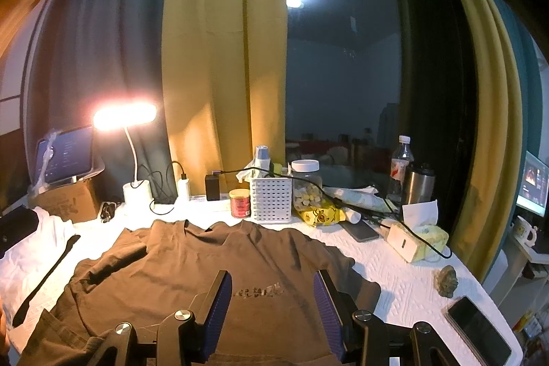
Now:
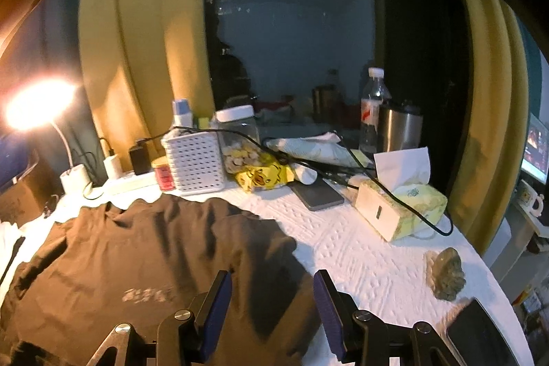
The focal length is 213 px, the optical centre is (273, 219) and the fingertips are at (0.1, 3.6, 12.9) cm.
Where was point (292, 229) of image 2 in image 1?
[348, 253]
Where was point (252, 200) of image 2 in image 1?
[315, 232]
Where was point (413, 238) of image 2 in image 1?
[425, 261]
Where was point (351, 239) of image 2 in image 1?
[385, 261]
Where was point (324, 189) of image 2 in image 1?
[364, 227]
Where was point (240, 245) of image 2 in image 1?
[326, 261]
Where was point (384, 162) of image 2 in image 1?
[408, 211]
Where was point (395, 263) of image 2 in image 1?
[414, 276]
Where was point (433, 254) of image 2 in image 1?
[438, 271]
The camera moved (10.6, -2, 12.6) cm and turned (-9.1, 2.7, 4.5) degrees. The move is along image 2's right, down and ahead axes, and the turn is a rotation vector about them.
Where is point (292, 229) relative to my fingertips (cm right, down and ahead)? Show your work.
Match in image 1: (348, 253)
Lens distortion: too large to triangulate
Depth: about 28.3 cm
Right of the camera = (x - centre x) * depth / focal length = (292 - 273) * 28.3 / 213 = 2.5 cm
Down from the camera = (y - centre y) * depth / focal length = (229 - 219) * 28.3 / 213 = 1.3 cm
From the fingertips = (right, down, depth) - fingertips = (2.5, 1.3, 28.3) - (0.1, 3.6, 12.9) = (2.4, -2.3, 15.4) cm
Is that point where the fingertips would close? no
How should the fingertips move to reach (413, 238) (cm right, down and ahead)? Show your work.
Match in image 1: (425, 261)
Lens distortion: too large to triangulate
Depth: about 24.8 cm
Right of the camera: about 19.5 cm
Down from the camera: about 2.6 cm
From the fingertips = (right, down, depth) - fingertips = (19.5, 2.6, 24.8) - (0.1, 3.6, 12.9) = (19.4, -1.0, 11.9) cm
Is that point where the fingertips would close? no
